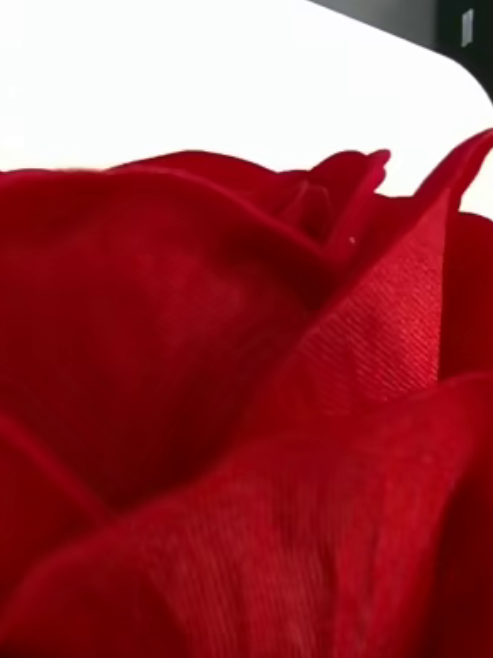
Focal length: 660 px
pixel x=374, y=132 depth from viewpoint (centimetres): 37
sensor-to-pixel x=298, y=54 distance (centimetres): 35
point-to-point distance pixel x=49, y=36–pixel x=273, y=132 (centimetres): 11
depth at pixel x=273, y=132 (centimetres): 33
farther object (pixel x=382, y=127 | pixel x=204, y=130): pixel x=382, y=127
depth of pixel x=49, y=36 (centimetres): 28
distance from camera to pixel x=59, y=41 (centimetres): 28
